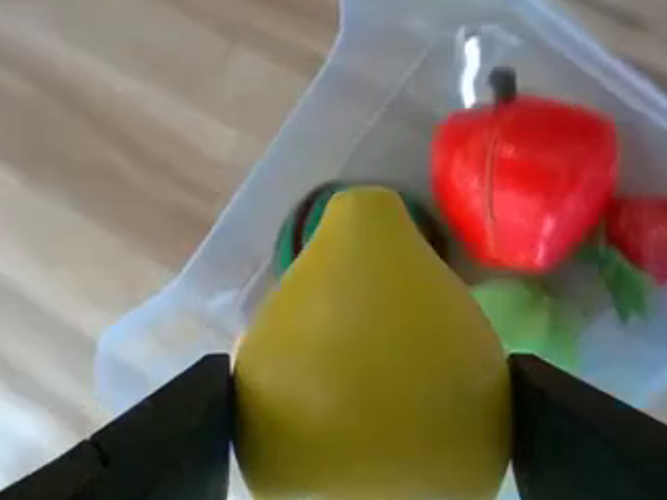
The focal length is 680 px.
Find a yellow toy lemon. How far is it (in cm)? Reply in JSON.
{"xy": [372, 373], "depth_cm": 9.1}
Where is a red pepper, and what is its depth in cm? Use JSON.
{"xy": [526, 153], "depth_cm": 19.6}
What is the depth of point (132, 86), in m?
0.323
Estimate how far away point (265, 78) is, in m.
0.293
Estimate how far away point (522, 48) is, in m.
0.248
